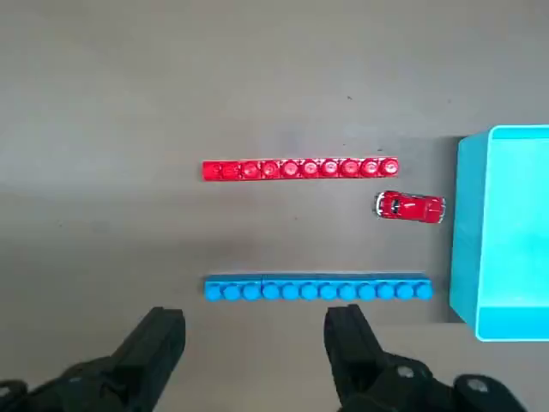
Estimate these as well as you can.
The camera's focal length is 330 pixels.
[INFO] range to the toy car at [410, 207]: 54.5 cm
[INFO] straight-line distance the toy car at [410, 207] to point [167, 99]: 44.1 cm
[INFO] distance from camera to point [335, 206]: 57.2 cm
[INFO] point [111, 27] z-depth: 53.9 cm
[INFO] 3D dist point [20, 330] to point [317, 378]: 55.6 cm
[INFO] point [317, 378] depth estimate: 61.2 cm
